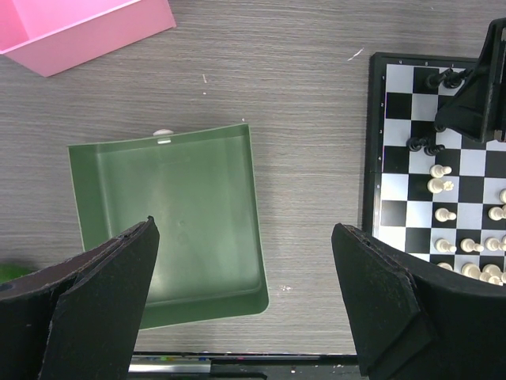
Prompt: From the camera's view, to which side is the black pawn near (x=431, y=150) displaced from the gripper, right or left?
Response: Right.

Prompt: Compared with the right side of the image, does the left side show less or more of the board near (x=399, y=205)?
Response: Less.

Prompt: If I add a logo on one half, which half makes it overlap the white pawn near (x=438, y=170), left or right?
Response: Right.

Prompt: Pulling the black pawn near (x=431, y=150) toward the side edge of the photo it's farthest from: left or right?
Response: Left.

